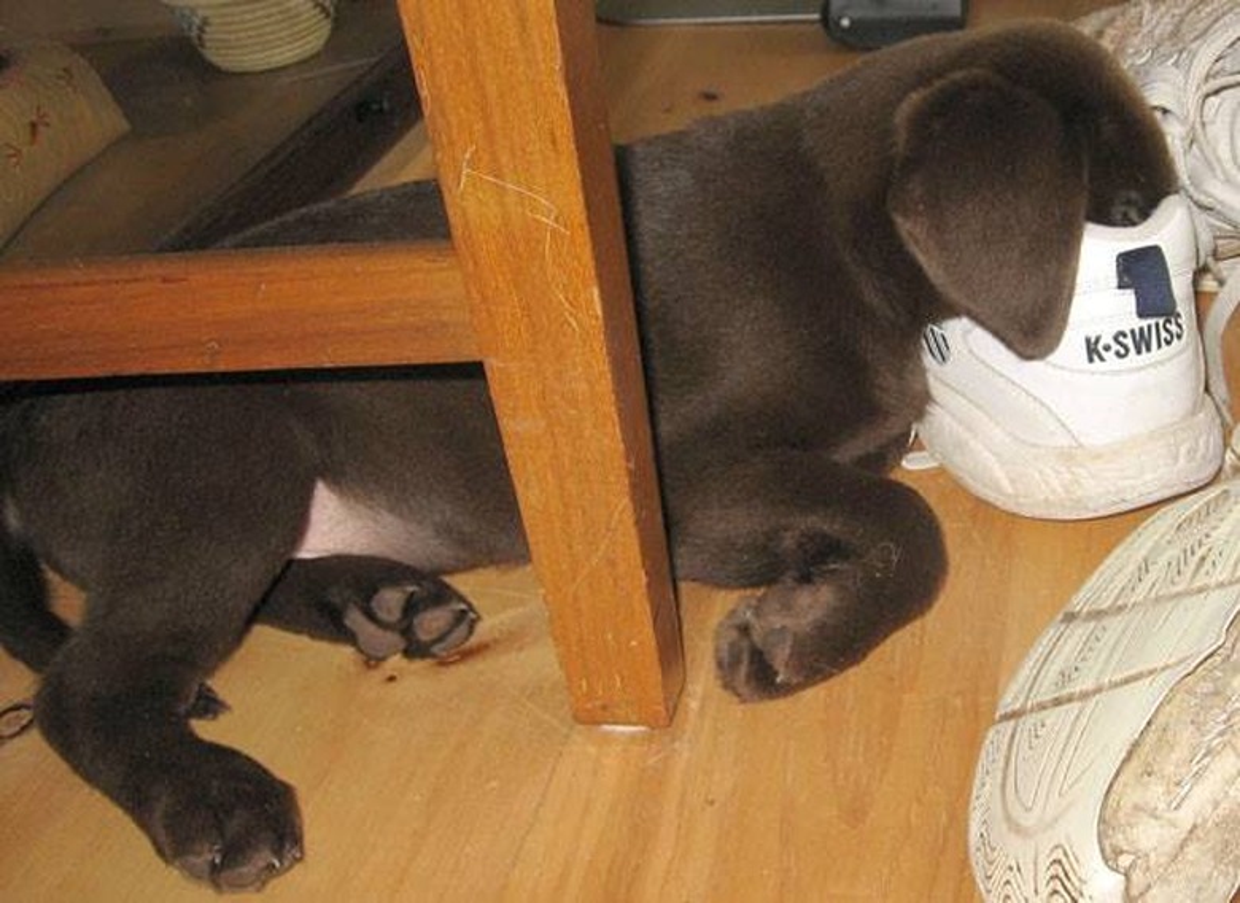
will need to grip the white sneaker seen at <1086, 387>, how wide is it
Roughly is fine. Tell me briefly. About 10 centimeters.
I want to know how far the white sneaker seen at <1086, 387> is from the camera. Roughly is fine. Tell me briefly. Roughly 87 centimeters from the viewpoint.
